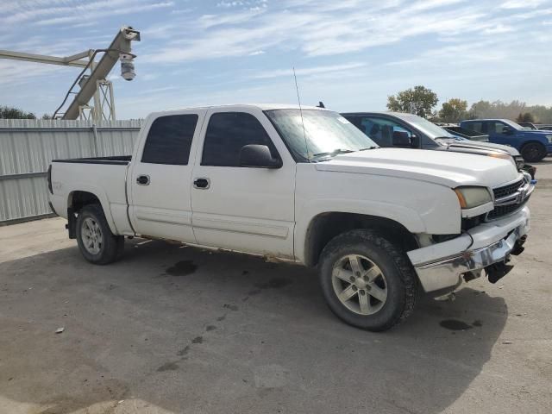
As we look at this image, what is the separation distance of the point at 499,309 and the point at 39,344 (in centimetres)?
416

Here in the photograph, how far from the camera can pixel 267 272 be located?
18.0 ft

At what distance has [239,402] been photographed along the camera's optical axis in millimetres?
2881

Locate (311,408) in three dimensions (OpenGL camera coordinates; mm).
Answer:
(225, -1267, -2793)

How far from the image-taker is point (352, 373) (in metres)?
3.18

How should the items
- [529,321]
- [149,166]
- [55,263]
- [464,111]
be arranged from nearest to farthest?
[529,321]
[149,166]
[55,263]
[464,111]

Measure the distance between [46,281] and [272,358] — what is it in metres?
3.55

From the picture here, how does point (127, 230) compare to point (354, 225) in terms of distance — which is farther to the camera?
point (127, 230)

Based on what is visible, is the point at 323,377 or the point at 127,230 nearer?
the point at 323,377

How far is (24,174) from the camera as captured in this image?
977 centimetres

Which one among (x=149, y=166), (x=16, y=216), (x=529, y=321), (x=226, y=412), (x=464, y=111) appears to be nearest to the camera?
(x=226, y=412)

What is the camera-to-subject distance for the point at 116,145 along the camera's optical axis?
1198 centimetres

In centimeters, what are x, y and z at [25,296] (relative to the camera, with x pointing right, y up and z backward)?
(-286, -102, -507)

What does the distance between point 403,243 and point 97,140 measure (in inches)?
383

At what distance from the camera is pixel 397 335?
371 centimetres

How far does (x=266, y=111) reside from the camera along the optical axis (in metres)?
4.37

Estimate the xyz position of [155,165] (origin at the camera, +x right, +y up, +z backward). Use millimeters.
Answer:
(-1376, 478, -5074)

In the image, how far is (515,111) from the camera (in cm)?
7094

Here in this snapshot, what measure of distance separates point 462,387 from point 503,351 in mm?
671

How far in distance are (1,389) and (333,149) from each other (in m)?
3.34

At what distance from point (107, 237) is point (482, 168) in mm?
4577

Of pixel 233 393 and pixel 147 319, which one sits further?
pixel 147 319

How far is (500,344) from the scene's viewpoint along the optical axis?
3502 mm
